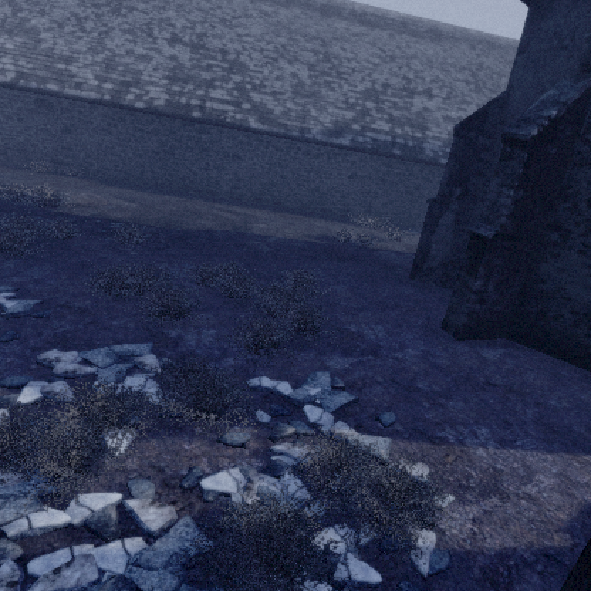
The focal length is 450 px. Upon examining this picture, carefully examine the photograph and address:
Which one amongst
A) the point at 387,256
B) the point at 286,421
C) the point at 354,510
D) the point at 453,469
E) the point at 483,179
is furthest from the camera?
the point at 387,256

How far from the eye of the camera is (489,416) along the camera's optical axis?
6.58 meters

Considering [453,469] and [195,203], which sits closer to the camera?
[453,469]

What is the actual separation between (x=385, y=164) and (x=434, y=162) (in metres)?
2.01

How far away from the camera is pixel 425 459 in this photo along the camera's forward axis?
5.54m

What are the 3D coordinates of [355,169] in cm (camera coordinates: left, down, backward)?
(-260, -519, -1876)

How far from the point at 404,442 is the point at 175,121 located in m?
16.2

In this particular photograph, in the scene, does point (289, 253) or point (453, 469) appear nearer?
point (453, 469)

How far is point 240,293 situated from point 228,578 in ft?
19.1

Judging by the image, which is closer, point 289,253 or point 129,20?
point 289,253

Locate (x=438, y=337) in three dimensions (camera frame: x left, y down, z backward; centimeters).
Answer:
(-298, 87, -907)

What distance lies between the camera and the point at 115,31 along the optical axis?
762 inches

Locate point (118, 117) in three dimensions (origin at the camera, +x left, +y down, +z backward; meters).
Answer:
(6.48, -6.68, -18.17)

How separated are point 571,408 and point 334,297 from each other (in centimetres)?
530

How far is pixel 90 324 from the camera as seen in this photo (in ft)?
25.6

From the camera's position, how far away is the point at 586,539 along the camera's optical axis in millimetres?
4577

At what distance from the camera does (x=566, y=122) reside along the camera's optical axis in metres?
7.76

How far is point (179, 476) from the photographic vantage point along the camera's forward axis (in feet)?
16.2

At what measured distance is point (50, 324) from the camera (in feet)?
25.1

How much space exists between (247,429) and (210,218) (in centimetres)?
1107

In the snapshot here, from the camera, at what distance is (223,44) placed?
1994cm

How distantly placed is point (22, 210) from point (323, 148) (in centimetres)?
1059

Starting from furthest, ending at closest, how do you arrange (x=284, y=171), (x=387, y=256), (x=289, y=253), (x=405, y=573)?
1. (x=284, y=171)
2. (x=387, y=256)
3. (x=289, y=253)
4. (x=405, y=573)
